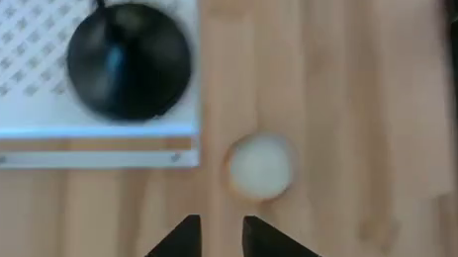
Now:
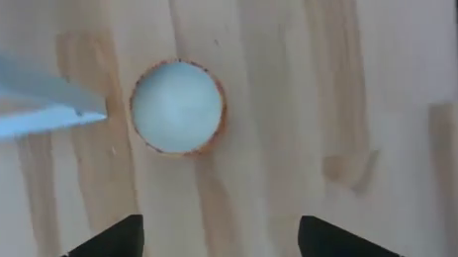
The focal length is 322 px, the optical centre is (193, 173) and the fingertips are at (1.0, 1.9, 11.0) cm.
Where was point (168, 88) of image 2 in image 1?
[255, 153]
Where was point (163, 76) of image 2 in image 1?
[252, 144]
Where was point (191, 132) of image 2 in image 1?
[267, 186]
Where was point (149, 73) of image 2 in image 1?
[244, 141]
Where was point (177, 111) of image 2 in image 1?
[259, 169]
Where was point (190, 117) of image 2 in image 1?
[267, 175]
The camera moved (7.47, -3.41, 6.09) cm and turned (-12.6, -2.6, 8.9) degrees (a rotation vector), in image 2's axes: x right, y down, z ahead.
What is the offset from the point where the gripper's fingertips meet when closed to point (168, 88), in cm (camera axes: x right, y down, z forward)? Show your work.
In image 1: (255, 153)
Lens distortion: small
With the camera's turn undone = (255, 153) rotated by (12.6, 2.6, -8.9) degrees = (264, 68)
Parallax in x = 264 − 168 = 96 px
Pixels from centre = 264 − 193 = 71 px
Depth = (focal length × move right − pixels from centre × move ahead) / parallax = (322 × 7.47 − 71 × 6.09) / 96 = (2405.34 − 432.39) / 96 = 1972.95 / 96 = 20.6 cm
Right of the camera = (x − centre x) × depth / focal length = (168 − 193) × 20.6 / 322 = -1.6 cm
Down from the camera = (y − centre y) × depth / focal length = (88 − 173) × 20.6 / 322 = -5.4 cm
From the fingertips = (right, down, depth) − fingertips = (-1.6, -5.4, 20.6) − (1.0, 1.9, 11.0) = (-2.6, -7.3, 9.6) cm
Between the fingers? no
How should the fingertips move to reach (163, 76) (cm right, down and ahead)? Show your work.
In image 1: (252, 144)
Lens distortion: small
With the camera's turn undone = (252, 144) rotated by (12.6, 2.6, -8.9) degrees = (259, 59)
Parallax in x = 259 − 163 = 96 px
Pixels from centre = 259 − 193 = 66 px
Depth = (focal length × move right − pixels from centre × move ahead) / parallax = (322 × 7.47 − 66 × 6.09) / 96 = (2405.34 − 401.94) / 96 = 2003.4 / 96 = 20.9 cm
Right of the camera = (x − centre x) × depth / focal length = (163 − 193) × 20.9 / 322 = -1.9 cm
Down from the camera = (y − centre y) × depth / focal length = (76 − 173) × 20.9 / 322 = -6.3 cm
From the fingertips = (right, down, depth) − fingertips = (-1.9, -6.3, 20.9) − (1.0, 1.9, 11.0) = (-2.9, -8.2, 9.9) cm
Between the fingers? no
